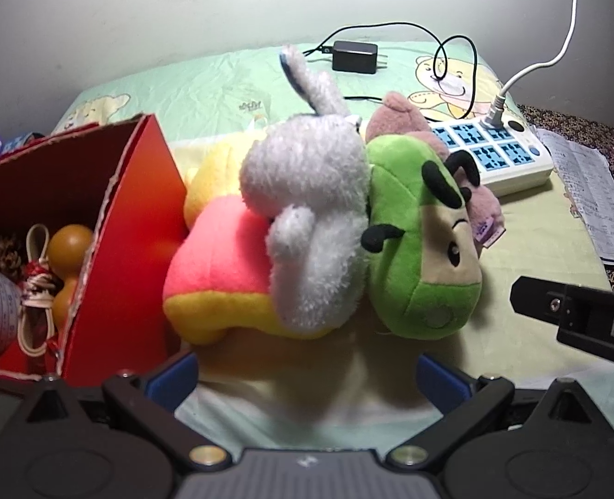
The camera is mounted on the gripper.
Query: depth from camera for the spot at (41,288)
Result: 23.9 cm
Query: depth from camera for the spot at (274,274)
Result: 17.4 cm
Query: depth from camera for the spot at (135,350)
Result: 18.2 cm
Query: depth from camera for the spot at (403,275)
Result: 18.5 cm
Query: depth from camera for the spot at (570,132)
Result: 57.2 cm
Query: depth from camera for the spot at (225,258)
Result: 20.0 cm
